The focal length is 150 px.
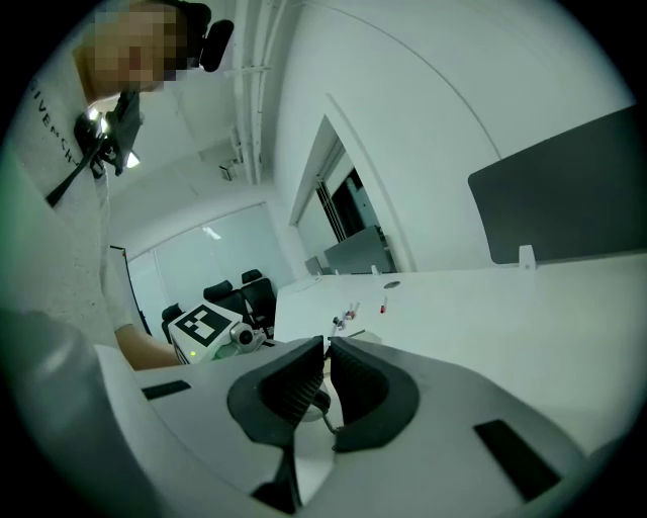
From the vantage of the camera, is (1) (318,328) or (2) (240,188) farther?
(2) (240,188)

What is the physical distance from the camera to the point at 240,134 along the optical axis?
1452 millimetres

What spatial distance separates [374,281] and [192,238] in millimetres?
3019

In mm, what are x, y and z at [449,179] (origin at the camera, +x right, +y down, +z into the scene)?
(413, -271, 395)

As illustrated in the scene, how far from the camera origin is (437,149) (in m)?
0.381

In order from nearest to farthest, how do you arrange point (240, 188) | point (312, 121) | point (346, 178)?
point (312, 121), point (346, 178), point (240, 188)

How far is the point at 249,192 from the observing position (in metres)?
2.566

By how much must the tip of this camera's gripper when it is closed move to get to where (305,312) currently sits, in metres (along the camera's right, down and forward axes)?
(-0.089, 0.190, 0.583)

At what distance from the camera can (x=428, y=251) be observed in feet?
1.917

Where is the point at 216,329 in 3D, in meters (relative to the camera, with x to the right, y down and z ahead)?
(-0.131, 0.083, 0.151)

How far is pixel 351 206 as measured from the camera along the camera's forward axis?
4.387 ft

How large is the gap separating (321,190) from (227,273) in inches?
81.35

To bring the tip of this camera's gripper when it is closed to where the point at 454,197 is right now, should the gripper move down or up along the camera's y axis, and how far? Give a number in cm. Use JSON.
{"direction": "up", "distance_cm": 26.5}

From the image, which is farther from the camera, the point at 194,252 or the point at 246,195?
the point at 246,195

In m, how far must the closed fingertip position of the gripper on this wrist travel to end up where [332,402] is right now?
0.176

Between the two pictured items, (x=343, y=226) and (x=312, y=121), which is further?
(x=343, y=226)

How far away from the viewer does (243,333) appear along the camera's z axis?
0.530 ft

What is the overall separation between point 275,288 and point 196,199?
7.397 ft

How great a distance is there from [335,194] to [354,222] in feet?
1.115

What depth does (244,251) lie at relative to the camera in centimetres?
247.4

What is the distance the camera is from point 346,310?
0.525 meters

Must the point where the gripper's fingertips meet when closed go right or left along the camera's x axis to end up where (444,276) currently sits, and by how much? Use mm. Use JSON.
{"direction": "right", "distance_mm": 388}

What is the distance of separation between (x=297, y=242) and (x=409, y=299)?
100.89 inches

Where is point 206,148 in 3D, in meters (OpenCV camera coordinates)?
(-2.210, -2.073, 2.006)

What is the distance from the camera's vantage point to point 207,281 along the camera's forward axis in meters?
2.216

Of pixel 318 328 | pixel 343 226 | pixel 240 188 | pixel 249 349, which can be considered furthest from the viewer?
pixel 240 188

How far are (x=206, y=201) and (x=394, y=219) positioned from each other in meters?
3.133
